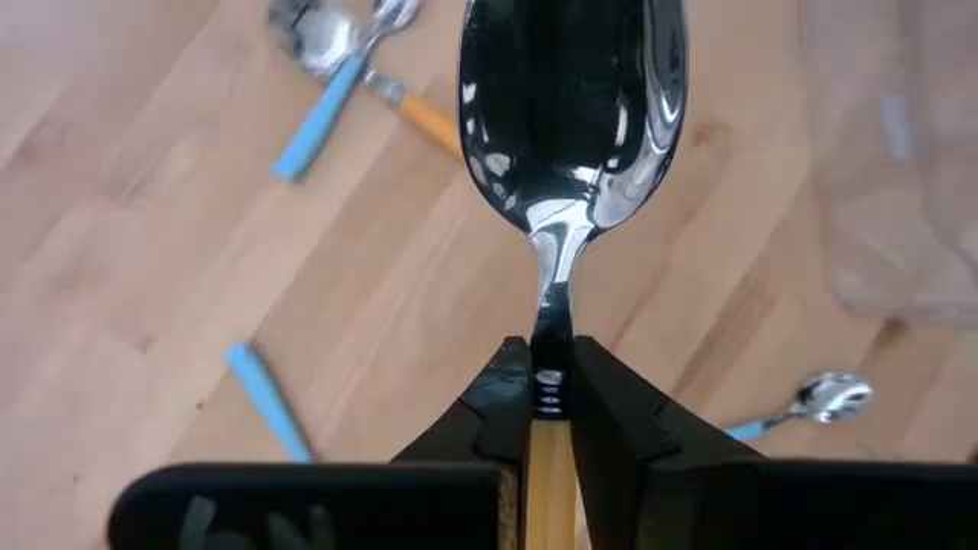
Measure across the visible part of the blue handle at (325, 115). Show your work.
Physical span ≈ 9.4 cm
Opposite edges: (283, 178), (366, 55)
Span in pixels = sqrt((366 - 283)^2 + (178 - 55)^2) = 148 px
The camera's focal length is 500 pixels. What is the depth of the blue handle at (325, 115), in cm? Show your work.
Distance = focal length * physical span / span in pixels = 500 * 9.4 / 148 = 31.8 cm
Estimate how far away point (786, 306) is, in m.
0.314
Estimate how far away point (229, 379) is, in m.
0.301
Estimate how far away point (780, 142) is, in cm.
32.0
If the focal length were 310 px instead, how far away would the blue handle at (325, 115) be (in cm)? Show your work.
Distance = focal length * physical span / span in pixels = 310 * 9.4 / 148 = 19.7 cm
